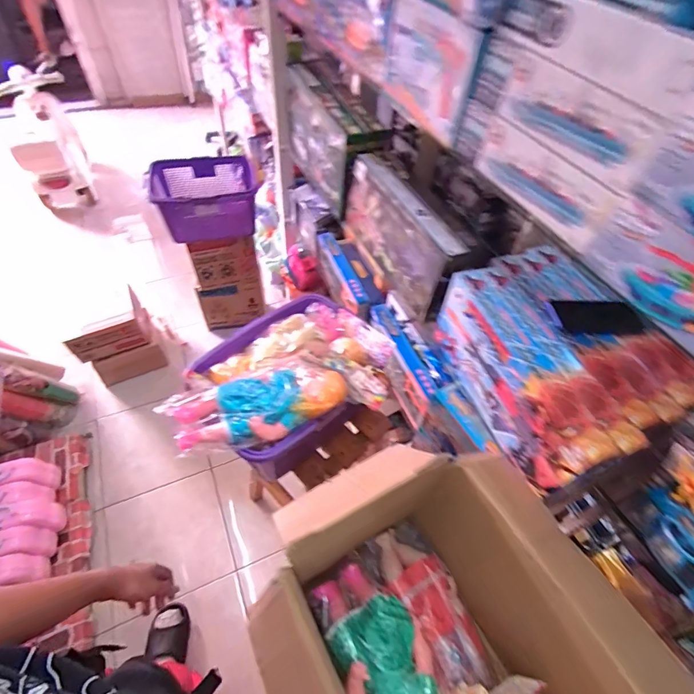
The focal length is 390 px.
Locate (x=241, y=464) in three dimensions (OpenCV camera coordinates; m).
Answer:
(-0.414, 0.461, 1.548)

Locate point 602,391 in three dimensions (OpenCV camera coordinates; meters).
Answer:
(0.402, 0.070, 0.619)

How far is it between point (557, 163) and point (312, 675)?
0.700 m

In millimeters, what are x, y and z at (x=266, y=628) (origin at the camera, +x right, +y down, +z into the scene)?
(-105, 364, 510)

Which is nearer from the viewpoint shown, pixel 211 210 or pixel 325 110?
pixel 325 110

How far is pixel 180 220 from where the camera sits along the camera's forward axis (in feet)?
4.770

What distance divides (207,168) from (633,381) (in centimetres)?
152.7

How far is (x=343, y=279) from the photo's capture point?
1.248 metres

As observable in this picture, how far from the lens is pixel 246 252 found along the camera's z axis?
5.459 feet

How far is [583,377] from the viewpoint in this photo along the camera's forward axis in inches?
24.86

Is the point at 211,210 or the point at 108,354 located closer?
the point at 211,210

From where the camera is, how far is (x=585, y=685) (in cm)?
63.3

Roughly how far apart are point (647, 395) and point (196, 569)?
1.454m

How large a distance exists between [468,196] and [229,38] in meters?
1.298

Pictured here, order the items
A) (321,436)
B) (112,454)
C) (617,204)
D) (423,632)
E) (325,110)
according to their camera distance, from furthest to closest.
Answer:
(112,454), (325,110), (321,436), (423,632), (617,204)

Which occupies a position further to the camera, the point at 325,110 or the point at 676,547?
the point at 325,110

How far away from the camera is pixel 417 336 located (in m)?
1.092

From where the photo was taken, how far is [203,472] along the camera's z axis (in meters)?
1.521

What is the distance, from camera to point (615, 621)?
1.887ft

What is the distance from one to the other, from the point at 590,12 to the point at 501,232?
0.659 meters

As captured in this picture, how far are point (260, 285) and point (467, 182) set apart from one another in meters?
1.038

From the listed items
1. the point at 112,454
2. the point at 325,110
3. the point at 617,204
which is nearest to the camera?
the point at 617,204

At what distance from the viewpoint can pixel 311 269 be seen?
1.652m
